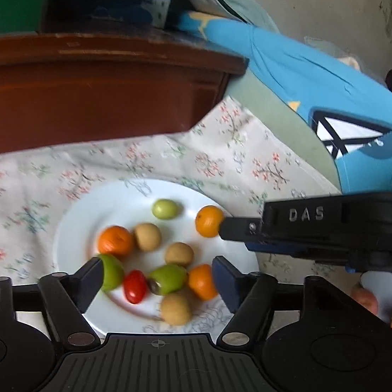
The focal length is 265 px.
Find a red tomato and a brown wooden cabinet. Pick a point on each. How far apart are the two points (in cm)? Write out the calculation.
Red tomato: at (134, 285), depth ≈ 20.7 cm
Brown wooden cabinet: at (66, 103), depth ≈ 29.7 cm
Offset across the image ≈ 21.2 cm
Depth offset = 29.7 - 20.7 = 9.0 cm
Distance = √(offset across the image² + depth offset²) = √(21.2² + 9.0²) = 23.0 cm
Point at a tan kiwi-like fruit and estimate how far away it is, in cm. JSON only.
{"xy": [175, 308], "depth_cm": 19.9}
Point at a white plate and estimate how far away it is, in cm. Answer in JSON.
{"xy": [84, 216], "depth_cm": 26.2}
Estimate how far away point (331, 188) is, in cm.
27.8
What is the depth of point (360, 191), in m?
0.248
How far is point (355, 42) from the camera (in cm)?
92.9
